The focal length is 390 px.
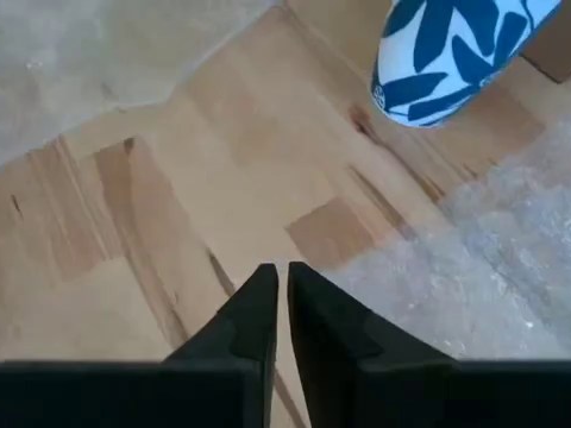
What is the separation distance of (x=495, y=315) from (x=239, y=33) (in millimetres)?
250

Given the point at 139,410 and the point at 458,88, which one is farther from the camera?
the point at 458,88

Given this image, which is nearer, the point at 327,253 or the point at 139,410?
the point at 139,410

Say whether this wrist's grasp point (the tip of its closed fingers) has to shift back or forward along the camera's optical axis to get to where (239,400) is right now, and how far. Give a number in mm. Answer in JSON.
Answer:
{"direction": "back", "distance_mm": 75}

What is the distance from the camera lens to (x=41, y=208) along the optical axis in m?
0.20

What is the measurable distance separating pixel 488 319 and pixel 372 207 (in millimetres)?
80

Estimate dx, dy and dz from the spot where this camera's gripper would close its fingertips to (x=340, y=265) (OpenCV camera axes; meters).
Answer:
(0.028, 0.008, 0.095)

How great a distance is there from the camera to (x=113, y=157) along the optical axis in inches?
8.60

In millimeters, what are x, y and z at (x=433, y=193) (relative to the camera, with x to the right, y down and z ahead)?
(87, -12, 238)

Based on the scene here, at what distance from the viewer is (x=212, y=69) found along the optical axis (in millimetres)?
267

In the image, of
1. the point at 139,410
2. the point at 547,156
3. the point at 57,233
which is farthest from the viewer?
the point at 547,156

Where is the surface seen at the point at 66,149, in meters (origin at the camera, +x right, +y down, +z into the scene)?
(-0.130, -0.038, 0.217)

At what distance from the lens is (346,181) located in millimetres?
233

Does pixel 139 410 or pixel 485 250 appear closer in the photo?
pixel 139 410

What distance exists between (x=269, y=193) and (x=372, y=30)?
0.18 m

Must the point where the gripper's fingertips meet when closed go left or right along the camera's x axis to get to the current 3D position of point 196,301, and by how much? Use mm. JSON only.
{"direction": "left", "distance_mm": 44}

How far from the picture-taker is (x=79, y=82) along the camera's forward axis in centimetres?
24.5

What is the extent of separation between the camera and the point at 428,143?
257 millimetres

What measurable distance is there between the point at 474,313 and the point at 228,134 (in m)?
0.17

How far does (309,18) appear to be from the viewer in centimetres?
31.1

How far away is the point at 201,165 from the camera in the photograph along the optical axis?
8.83 inches

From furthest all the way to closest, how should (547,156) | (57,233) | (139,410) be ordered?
(547,156) → (57,233) → (139,410)

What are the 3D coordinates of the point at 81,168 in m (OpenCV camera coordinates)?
(-0.117, -0.026, 0.212)

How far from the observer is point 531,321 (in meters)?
0.20

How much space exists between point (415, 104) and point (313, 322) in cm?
21.4

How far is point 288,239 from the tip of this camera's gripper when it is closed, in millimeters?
98

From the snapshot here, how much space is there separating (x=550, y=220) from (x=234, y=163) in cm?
18.8
